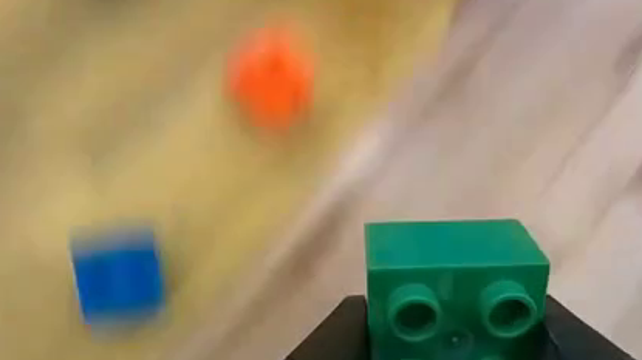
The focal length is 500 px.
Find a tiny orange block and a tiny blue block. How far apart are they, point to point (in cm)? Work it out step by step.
Tiny orange block: pixel (269, 64), depth ~ 23.3 cm
Tiny blue block: pixel (115, 260), depth ~ 20.3 cm
Gap across the image ~ 10.6 cm
Depth gap = 23.3 - 20.3 = 3.0 cm
Distance = sqrt(gap across the image**2 + depth gap**2) = sqrt(10.6**2 + 3.0**2) = 11.0 cm
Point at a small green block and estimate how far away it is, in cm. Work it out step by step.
Position in the image: (458, 272)
Edge pixels: (369, 318), (542, 313)
Span in pixels = sqrt((542 - 369)**2 + (318 - 313)**2) = 173 px
True span ~ 3.0 cm
Distance from the camera = focal length * true span / span in pixels = 500 * 3.0 / 173 = 8.7 cm
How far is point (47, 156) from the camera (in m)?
0.220
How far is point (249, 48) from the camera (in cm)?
24.9
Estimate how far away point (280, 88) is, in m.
0.235
